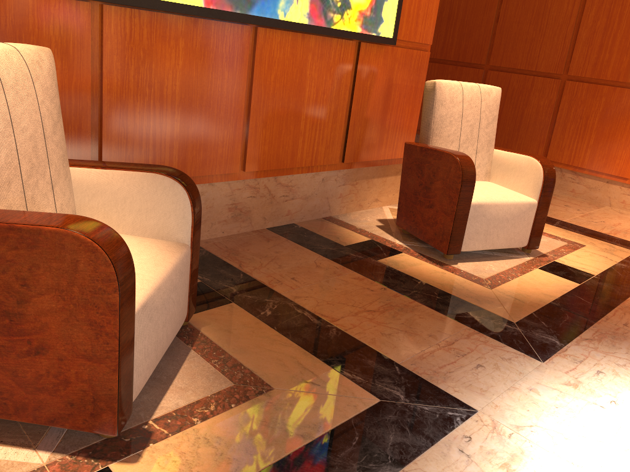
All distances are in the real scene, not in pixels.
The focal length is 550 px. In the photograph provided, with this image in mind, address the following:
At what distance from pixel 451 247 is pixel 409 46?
146cm

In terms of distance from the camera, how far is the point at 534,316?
252 centimetres

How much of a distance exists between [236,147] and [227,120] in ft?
0.52

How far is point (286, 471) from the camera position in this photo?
1.43 metres

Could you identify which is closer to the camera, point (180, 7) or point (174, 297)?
point (174, 297)

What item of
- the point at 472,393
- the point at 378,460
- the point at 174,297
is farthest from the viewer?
the point at 472,393

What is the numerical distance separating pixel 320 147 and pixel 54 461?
2.31 meters

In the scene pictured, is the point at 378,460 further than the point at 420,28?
No

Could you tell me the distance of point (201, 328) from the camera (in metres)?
2.06

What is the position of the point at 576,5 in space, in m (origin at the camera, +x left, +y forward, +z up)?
(-2.36, 4.91, 1.89)

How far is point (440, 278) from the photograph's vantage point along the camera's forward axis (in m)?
2.83

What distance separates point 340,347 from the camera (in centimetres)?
205

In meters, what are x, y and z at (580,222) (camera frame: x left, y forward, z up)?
(-2.09, 4.30, -0.06)

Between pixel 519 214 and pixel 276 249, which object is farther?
pixel 519 214

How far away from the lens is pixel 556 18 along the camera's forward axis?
5049mm

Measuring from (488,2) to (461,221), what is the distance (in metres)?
3.42

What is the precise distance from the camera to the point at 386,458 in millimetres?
1519

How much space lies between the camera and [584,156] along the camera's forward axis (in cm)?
503

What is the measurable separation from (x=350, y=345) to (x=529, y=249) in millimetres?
1749

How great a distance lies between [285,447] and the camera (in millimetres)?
1514

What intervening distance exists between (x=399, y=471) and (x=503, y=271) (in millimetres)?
1803

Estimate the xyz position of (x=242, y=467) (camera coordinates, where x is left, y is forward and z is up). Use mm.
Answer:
(189, 1423, -662)

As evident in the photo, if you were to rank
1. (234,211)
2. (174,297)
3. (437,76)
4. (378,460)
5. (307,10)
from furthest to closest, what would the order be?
1. (437,76)
2. (234,211)
3. (307,10)
4. (174,297)
5. (378,460)
